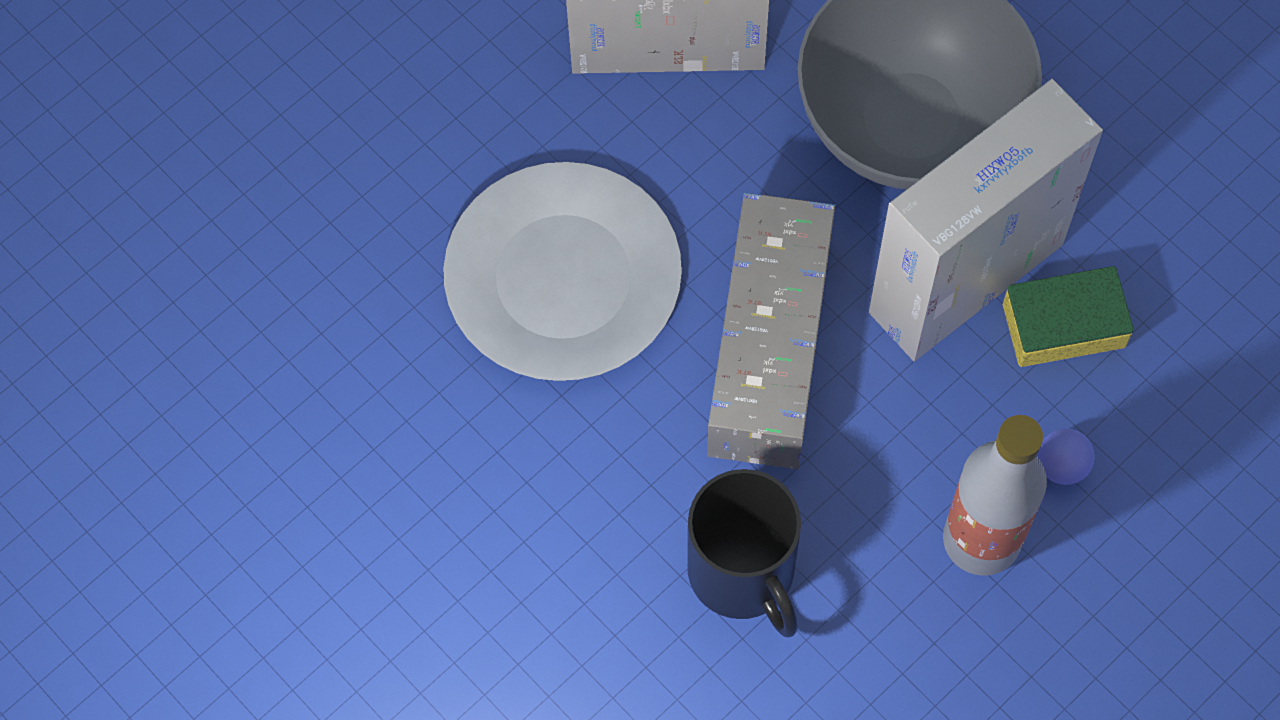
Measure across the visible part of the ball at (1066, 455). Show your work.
Real span ~ 4.2 cm
Edges: (1056, 430), (1078, 481)
Apparent span = sqrt((1078 - 1056)**2 + (481 - 430)**2) = 56 px
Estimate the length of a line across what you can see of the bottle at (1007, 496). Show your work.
Real span ~ 5.9 cm
Edges: (959, 481), (1038, 507)
Apparent span = sqrt((1038 - 959)**2 + (507 - 481)**2) = 83 px
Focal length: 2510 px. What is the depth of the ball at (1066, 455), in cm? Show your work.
Depth = focal length * real span / apparent span = 2510 * 4.2 / 56 = 188.2 cm
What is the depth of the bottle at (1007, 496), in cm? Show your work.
Depth = focal length * real span / apparent span = 2510 * 5.9 / 83 = 178.4 cm
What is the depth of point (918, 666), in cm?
187.7
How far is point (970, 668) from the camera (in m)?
1.876
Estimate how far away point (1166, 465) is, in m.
1.932
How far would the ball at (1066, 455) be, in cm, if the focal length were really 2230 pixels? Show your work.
Depth = focal length * real span / apparent span = 2230 * 4.2 / 56 = 167.2 cm
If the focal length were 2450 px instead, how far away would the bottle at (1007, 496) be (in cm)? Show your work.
Depth = focal length * real span / apparent span = 2450 * 5.9 / 83 = 174.2 cm
